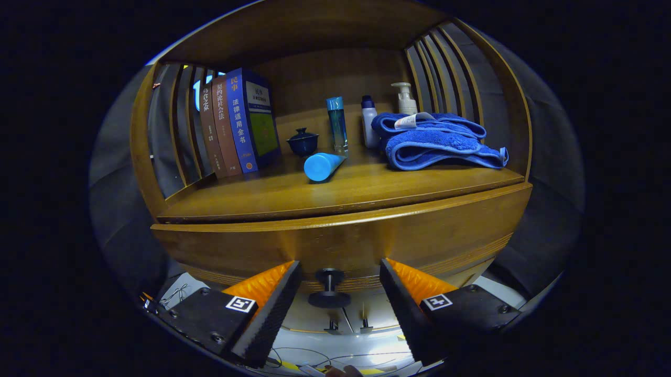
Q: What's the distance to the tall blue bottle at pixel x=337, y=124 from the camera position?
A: approx. 13.9 in
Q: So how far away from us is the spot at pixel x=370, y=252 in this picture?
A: approx. 5.1 in
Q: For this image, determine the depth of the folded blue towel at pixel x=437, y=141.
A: approx. 6.8 in
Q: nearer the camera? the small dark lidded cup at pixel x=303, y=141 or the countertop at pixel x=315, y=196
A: the countertop
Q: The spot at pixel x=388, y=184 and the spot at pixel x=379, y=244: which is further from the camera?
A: the spot at pixel x=388, y=184
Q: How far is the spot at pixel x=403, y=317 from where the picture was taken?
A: approx. 2.7 in
